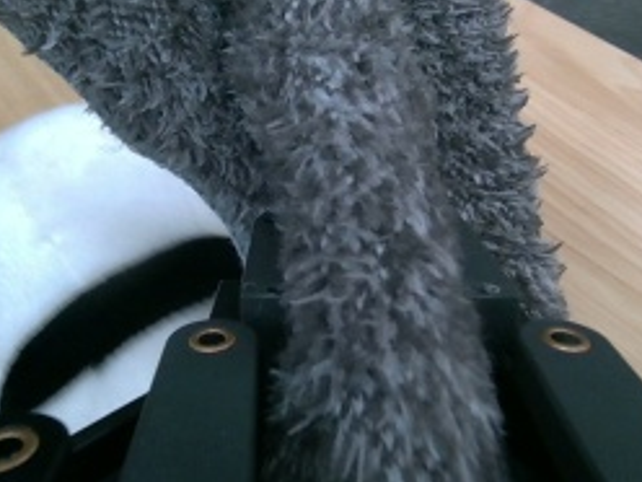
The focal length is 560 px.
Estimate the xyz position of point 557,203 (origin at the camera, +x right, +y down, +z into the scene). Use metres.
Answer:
(0.123, -0.020, 0.294)

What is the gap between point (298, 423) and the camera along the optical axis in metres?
0.065

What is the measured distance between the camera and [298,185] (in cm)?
7.7

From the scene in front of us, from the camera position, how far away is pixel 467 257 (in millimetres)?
87

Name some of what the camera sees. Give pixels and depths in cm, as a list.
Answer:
- cloth [345,167]: 7.5 cm
- panda [58,247]: 17.2 cm

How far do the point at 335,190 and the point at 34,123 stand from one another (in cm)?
16.4

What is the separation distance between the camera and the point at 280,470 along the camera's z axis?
65 mm

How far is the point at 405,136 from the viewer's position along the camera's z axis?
80 millimetres

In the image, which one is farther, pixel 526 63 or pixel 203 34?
pixel 526 63

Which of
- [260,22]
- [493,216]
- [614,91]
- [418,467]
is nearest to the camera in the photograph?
[418,467]

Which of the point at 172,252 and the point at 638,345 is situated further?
the point at 638,345

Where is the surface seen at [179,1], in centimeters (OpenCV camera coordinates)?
(-2.4, -4.0, 9.2)

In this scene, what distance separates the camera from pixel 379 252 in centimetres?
7.0

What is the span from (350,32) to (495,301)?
4.5 centimetres

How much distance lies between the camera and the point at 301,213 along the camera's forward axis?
0.245 feet

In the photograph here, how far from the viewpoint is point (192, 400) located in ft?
0.202

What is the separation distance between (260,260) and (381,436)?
0.034 metres

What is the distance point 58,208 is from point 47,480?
14.1 centimetres
